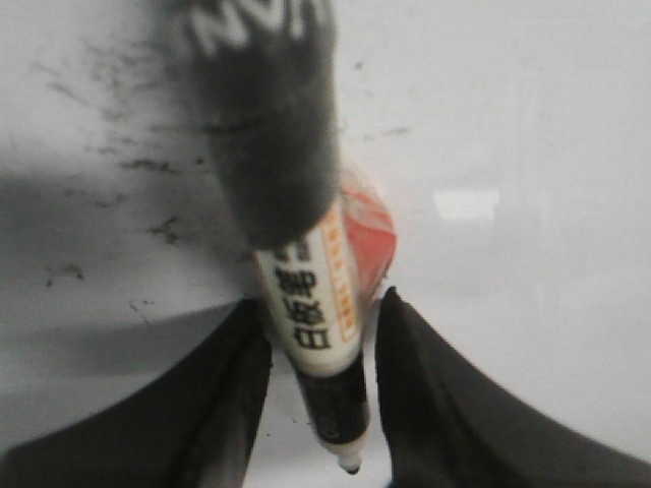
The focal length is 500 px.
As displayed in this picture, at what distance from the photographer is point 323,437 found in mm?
119

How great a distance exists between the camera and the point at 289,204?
0.08 metres

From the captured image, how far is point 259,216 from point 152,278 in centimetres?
4.3

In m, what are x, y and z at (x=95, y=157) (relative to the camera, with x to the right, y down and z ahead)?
(-0.043, -0.012, 0.093)

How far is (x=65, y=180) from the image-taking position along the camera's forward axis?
9.5cm

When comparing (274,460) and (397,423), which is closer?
(397,423)

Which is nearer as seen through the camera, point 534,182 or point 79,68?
point 79,68

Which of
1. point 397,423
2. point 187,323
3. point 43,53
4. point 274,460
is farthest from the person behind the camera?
point 274,460

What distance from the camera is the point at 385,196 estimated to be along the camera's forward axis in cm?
10.9

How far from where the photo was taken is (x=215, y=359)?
9.1 centimetres

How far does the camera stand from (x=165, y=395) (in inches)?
3.01

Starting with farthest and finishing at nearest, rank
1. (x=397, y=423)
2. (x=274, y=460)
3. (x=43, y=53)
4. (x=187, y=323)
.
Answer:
(x=274, y=460), (x=187, y=323), (x=397, y=423), (x=43, y=53)

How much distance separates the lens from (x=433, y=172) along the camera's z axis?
4.28 inches

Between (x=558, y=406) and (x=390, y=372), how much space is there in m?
0.11

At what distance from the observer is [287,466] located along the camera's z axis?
18.7 centimetres

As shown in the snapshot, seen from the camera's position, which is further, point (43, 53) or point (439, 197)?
point (439, 197)

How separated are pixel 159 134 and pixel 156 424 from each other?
0.05 meters

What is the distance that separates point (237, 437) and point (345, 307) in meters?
0.03

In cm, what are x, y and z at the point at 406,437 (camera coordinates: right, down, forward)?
(1.5, 4.1, 9.4)

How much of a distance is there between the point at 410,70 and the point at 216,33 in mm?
36

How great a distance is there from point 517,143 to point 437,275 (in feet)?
0.13

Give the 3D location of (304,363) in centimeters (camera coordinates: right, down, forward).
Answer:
(-0.4, 2.8, 9.9)

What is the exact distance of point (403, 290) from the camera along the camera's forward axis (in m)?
0.13
